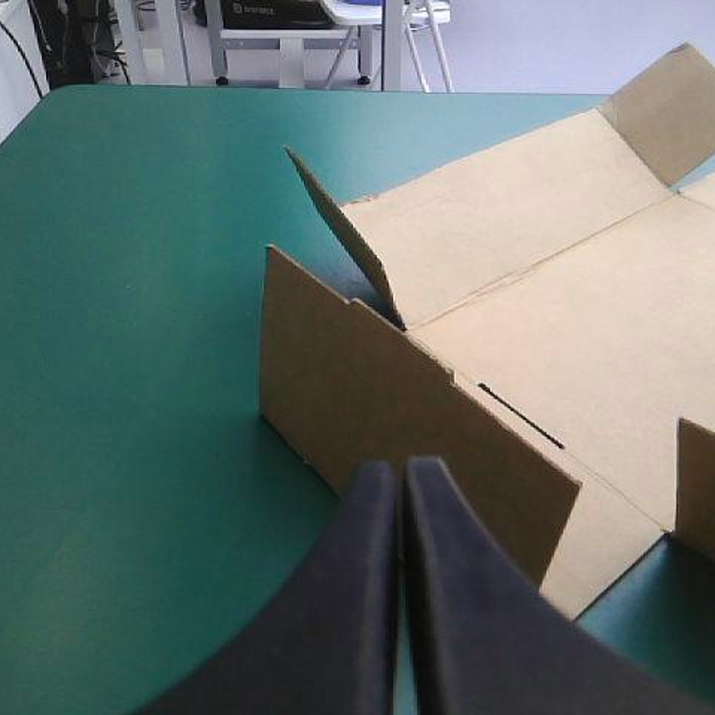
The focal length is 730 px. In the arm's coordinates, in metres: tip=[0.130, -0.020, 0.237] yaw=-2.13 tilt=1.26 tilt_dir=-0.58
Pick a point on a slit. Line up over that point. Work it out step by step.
Slit: pixel (525, 417)
Where the gripper would land: below the image
Error right in the image ≈ 0.084 m
Error up in the image ≈ 0.200 m
Image right, in the arm's axes = (cos(yaw), sin(yaw)) = (cos(-2.13), sin(-2.13)) = (-0.531, -0.848)
Image up, in the arm's axes = (-sin(yaw), cos(yaw)) = (0.848, -0.531)
Move = error right × image right + error up × image up = 0.084 × (-0.531, -0.848) + 0.200 × (0.848, -0.531) = (0.125, -0.177) m
Target = tip + move = (0.130, -0.020) + (0.125, -0.177) = (0.255, -0.197) m
Distance to move = √(0.125² + (-0.177)²) = 0.217 m
Lined up before moving (within 0.02 m)? 0.217 ≥ 0.02, so no
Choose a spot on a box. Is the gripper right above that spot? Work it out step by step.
Box: pixel (581, 306)
Where the gripper would land: below the image
Error right in the image ≈ 0.136 m
Error up in the image ≈ 0.301 m
Image right, in the arm's axes = (cos(yaw), sin(yaw)) = (cos(-2.13), sin(-2.13)) = (-0.531, -0.848)
Image up, in the arm's axes = (-sin(yaw), cos(yaw)) = (0.848, -0.531)
Move = error right × image right + error up × image up = 0.136 × (-0.531, -0.848) + 0.301 × (0.848, -0.531) = (0.183, -0.275) m
Target = tip + move = (0.130, -0.020) + (0.183, -0.275) = (0.313, -0.295) m
Distance to move = √(0.183² + (-0.275)²) = 0.330 m
Lined up (within 0.02 m)? 0.330 ≥ 0.02, so no
